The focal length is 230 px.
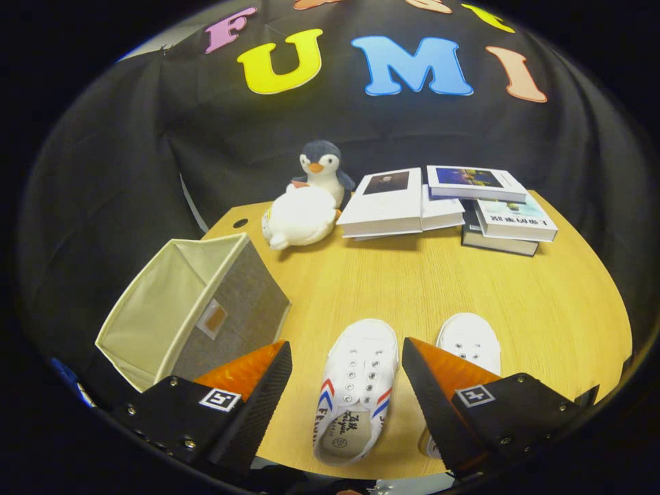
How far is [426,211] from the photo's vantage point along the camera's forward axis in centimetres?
43.0

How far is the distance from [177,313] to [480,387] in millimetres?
437

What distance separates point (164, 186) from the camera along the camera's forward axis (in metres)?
0.768

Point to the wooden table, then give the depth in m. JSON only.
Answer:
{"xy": [518, 302], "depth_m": 0.259}

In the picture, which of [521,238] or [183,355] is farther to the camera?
[521,238]

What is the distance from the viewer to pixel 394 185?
506mm

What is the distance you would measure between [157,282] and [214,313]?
19.1 cm

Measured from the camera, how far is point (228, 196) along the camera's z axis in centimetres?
90.8

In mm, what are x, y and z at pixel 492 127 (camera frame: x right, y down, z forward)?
(501, -449, 473)

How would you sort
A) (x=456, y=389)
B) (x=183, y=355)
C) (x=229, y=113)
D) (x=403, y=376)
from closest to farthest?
(x=456, y=389), (x=183, y=355), (x=403, y=376), (x=229, y=113)

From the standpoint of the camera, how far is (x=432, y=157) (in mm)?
628

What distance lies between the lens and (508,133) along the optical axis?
0.459 m

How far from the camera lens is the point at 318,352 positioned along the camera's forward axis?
29.6cm

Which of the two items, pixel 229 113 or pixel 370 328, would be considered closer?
pixel 370 328

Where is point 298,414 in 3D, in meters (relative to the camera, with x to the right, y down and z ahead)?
(-0.048, 0.252, 0.217)

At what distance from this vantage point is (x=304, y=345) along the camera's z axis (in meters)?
0.310

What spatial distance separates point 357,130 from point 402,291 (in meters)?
0.592

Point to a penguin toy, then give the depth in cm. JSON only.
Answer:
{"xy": [322, 168], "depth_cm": 51.3}

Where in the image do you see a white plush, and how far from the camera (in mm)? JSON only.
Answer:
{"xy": [300, 217], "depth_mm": 469}

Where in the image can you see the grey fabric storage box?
[189, 309]

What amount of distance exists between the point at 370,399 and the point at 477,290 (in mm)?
260
